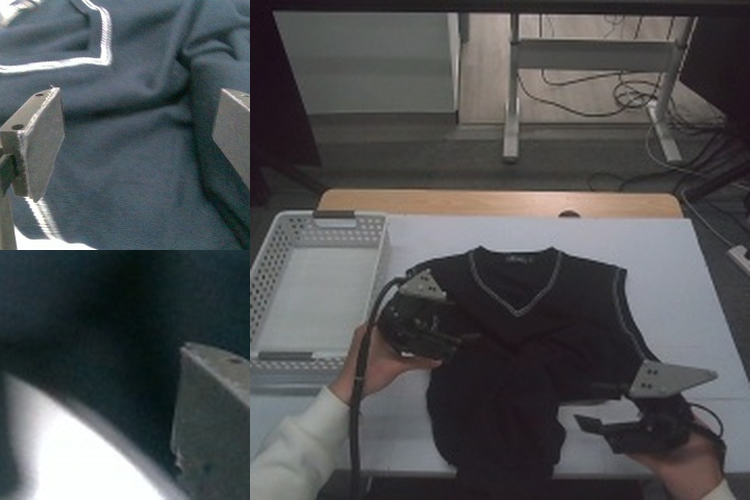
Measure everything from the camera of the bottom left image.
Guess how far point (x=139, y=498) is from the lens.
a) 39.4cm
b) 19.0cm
b)
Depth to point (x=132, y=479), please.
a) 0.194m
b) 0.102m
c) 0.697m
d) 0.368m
a)
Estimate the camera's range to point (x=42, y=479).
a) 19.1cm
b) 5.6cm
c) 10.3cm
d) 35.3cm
a)
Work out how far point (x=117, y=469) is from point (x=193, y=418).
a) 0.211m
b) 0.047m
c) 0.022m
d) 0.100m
d)
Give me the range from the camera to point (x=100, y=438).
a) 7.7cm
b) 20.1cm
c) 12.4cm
b)
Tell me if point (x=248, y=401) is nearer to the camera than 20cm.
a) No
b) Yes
b)
